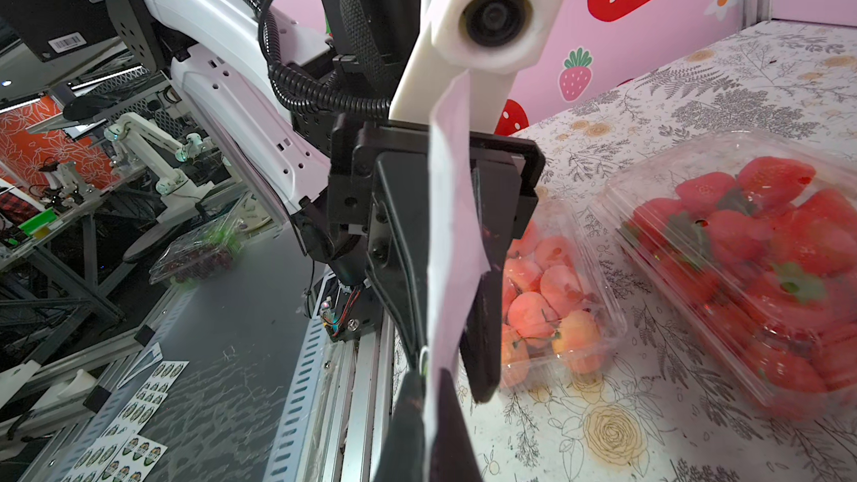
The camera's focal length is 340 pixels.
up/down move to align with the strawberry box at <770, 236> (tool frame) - down by 4.5 centimeters
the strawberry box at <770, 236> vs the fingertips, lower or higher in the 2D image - higher
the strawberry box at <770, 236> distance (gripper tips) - 29.0 centimeters
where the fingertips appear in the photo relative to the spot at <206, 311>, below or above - below
